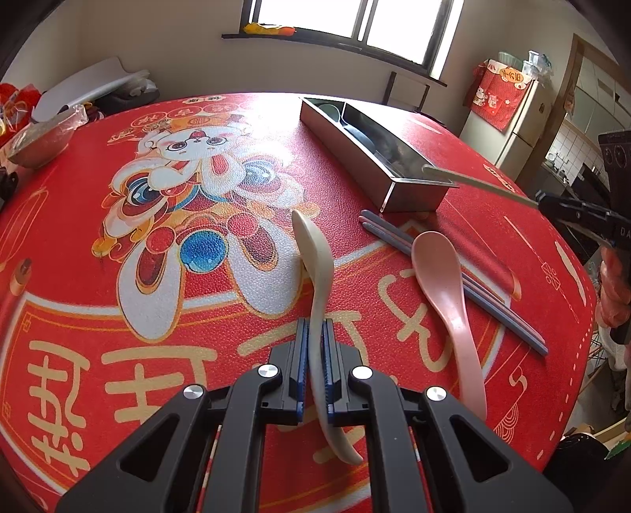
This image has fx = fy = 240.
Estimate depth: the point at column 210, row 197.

192 millimeters

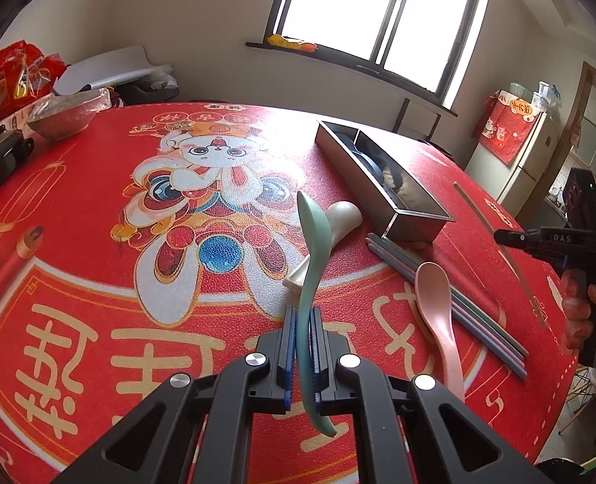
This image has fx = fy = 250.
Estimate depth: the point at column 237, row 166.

289 millimeters

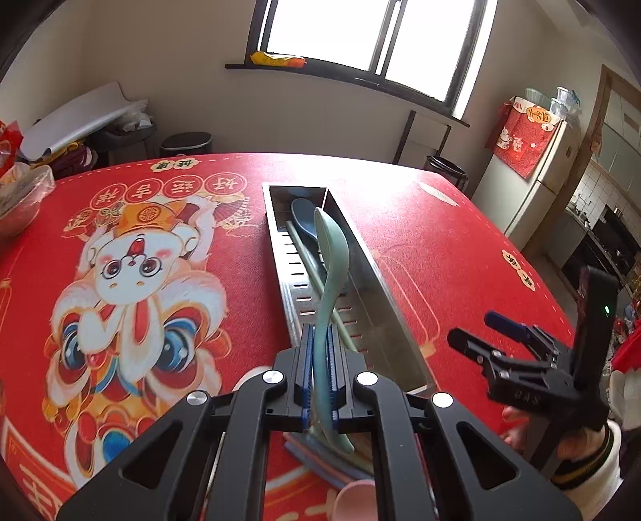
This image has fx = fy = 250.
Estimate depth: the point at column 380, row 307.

221 millimeters

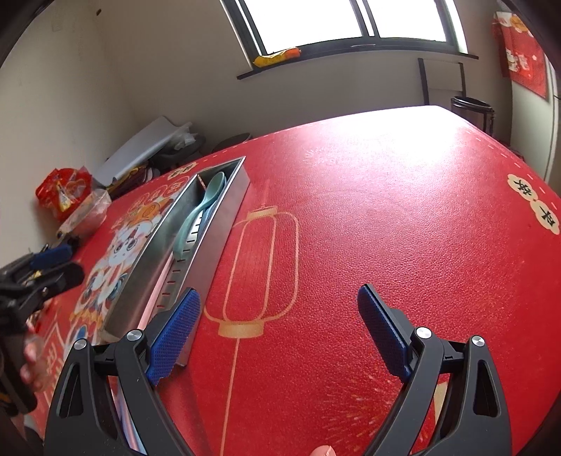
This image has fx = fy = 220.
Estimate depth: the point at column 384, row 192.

212 millimeters

